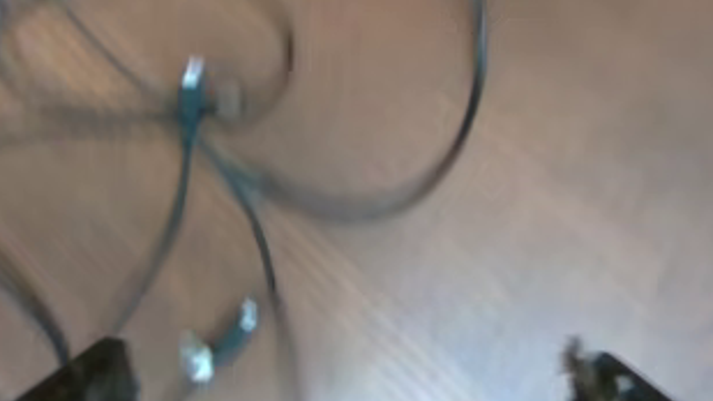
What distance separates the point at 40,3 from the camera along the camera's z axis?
0.423m

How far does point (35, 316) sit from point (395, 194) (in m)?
0.199

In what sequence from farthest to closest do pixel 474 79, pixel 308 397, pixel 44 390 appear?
pixel 474 79 > pixel 308 397 > pixel 44 390

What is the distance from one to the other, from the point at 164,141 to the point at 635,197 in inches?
10.56

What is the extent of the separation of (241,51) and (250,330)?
0.509 ft

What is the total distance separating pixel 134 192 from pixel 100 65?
76 mm

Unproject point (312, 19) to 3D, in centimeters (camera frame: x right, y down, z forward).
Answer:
(-2.6, -10.6, 43.2)

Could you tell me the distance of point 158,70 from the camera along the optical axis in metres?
0.421

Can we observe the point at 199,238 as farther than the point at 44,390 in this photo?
Yes

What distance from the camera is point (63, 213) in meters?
0.406

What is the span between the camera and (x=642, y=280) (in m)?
0.423

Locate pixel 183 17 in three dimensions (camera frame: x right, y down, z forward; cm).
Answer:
(-10.0, -10.7, 42.7)

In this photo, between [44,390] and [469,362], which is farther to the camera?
[469,362]

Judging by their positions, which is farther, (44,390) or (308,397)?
(308,397)

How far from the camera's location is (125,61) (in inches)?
16.57

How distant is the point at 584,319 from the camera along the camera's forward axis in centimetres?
41.7

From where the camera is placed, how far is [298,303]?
40.7 centimetres

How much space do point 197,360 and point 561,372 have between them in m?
0.193

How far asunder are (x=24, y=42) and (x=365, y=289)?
23.7 cm

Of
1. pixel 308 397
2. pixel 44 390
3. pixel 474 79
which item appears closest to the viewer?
pixel 44 390

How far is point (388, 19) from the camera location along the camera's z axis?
436 millimetres

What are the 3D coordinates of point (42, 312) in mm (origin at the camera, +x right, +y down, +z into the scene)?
(-163, 57, 398)

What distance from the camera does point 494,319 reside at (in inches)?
16.27
